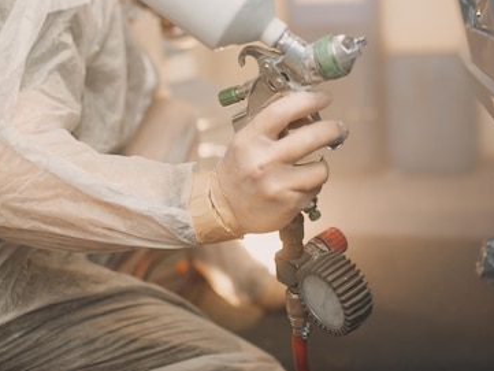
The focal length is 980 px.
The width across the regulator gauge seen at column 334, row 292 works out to sixty-eight millimetres.
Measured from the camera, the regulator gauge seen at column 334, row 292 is eight hundred three millimetres away.
